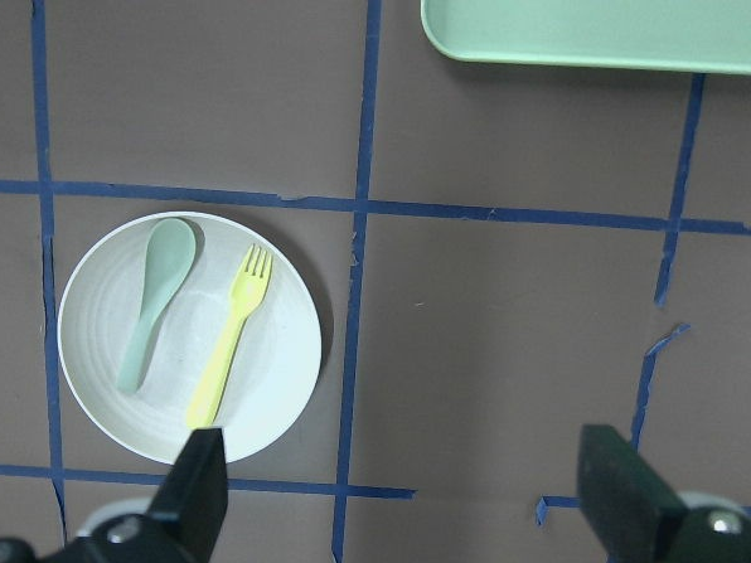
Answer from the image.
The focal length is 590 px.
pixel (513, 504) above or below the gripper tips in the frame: below
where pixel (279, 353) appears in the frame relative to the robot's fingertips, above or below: above
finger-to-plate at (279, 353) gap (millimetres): 320
